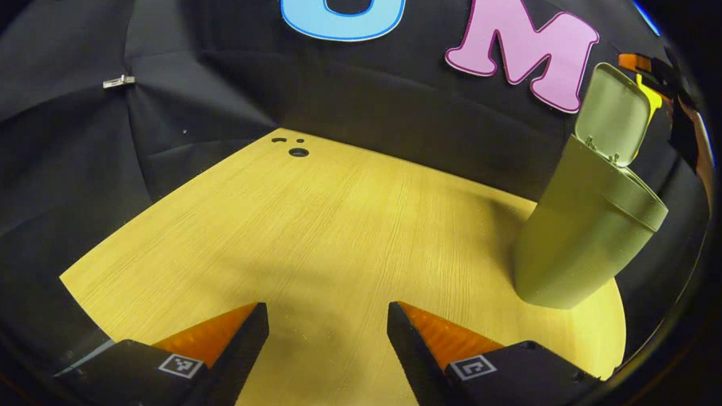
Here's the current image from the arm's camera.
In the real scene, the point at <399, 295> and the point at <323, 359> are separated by 153 mm, point to point.
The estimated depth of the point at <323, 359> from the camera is 242 mm.
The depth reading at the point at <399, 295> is 349 mm.
